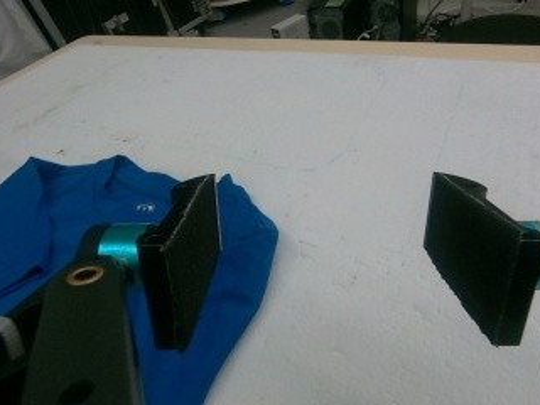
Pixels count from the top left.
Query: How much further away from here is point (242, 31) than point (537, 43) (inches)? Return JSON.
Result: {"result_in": 61.5}
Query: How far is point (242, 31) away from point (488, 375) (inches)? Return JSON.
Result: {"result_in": 97.8}
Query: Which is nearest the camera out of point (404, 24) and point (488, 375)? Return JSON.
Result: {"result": "point (488, 375)"}
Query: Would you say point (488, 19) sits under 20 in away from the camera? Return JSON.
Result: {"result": false}
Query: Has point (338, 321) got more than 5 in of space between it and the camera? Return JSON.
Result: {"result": true}
